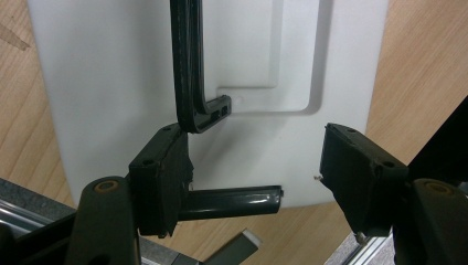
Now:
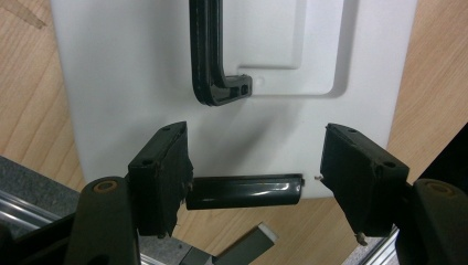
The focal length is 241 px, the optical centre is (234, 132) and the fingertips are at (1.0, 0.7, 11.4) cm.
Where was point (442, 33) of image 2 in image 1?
[411, 50]
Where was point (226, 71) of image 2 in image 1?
[207, 97]
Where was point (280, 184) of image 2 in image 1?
[261, 195]
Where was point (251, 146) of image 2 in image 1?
[233, 160]
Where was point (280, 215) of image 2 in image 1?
[263, 222]
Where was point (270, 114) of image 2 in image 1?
[250, 130]
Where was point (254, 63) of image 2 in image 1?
[232, 84]
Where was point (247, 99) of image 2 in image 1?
[227, 118]
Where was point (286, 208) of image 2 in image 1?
[267, 216]
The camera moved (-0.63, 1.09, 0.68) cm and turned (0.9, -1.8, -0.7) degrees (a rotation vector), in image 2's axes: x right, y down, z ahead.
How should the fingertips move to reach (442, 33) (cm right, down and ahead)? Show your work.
Same point in image 1: (411, 50)
Lens distortion: small
Without the rotation = (411, 50) rotated by (-0.9, 1.8, 0.7) degrees = (423, 55)
Shift in y = 55 − 33 = 22 px
Pixels from centre = 55 − 132 = -77 px
Depth = (focal length × move down − pixels from centre × move ahead) ÷ shift = (241 × 1.09 − (-77) × 0.68) ÷ 22 = (262.69 − (-52.36)) ÷ 22 = 315.05 ÷ 22 = 14.3 cm
Right of the camera ≈ 12.5 cm
Down from the camera ≈ -6.0 cm
Offset = (right, down, depth) − fingertips = (12.5, -6.0, 14.3) − (1.0, 0.7, 11.4) = (11.5, -6.7, 2.9) cm
Between the fingers? no
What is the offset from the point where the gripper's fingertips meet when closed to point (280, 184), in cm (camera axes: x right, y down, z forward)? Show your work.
Same point in image 1: (261, 195)
Lens distortion: small
Without the rotation = (261, 195) rotated by (-0.9, 1.8, 0.7) degrees = (268, 200)
Shift in y = 200 − 184 = 16 px
Pixels from centre = 200 − 132 = 68 px
Depth = (focal length × move down − pixels from centre × move ahead) ÷ shift = (241 × 1.09 − 68 × 0.68) ÷ 16 = (262.69 − 46.24) ÷ 16 = 216.45 ÷ 16 = 13.5 cm
Right of the camera = (x − centre x) × depth ÷ focal length = (280 − 234) × 13.5 ÷ 241 = 2.6 cm
Down from the camera = (y − centre y) × depth ÷ focal length = (184 − 132) × 13.5 ÷ 241 = 2.9 cm
Offset = (right, down, depth) − fingertips = (2.6, 2.9, 13.5) − (1.0, 0.7, 11.4) = (1.6, 2.2, 2.1) cm
Between the fingers? no
